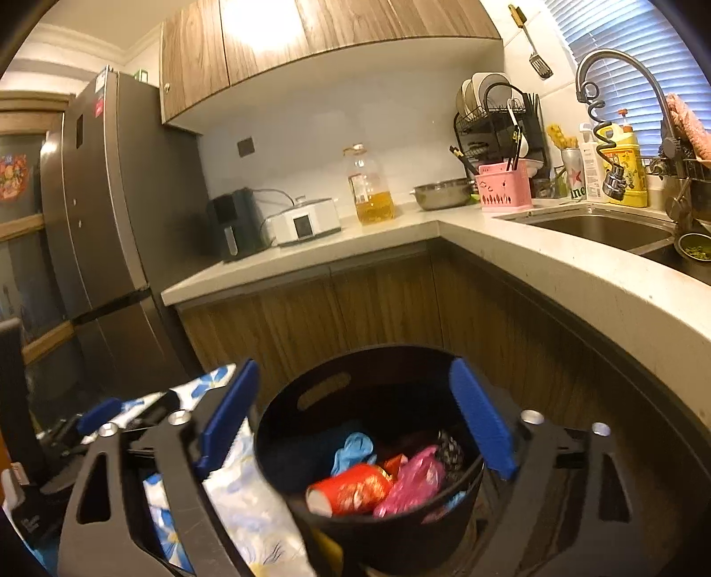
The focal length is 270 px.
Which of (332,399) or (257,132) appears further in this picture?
(257,132)

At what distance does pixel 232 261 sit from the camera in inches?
42.60

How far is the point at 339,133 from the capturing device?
46.28 inches

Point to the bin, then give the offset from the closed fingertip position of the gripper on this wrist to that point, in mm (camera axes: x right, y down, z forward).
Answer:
[369,524], offset (9, 110, -4)

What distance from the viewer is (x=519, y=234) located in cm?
36.2

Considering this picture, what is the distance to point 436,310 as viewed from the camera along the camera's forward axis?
83.5cm

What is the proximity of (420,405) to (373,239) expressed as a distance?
0.519m

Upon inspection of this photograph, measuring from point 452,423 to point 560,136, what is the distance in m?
0.902

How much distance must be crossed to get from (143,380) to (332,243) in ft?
3.099

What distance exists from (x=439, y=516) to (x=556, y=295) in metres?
0.237

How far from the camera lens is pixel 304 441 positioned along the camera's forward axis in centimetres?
29.6

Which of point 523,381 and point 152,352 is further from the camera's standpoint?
point 152,352

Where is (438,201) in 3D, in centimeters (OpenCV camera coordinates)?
(34.2, -36.1, 103.5)

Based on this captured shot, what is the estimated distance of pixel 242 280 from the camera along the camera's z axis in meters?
0.815

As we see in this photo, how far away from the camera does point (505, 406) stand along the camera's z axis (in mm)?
79

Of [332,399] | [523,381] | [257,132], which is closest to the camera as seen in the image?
[332,399]

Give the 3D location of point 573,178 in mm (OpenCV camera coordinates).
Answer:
(708, -361, 619)

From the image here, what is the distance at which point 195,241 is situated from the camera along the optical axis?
3.656 ft
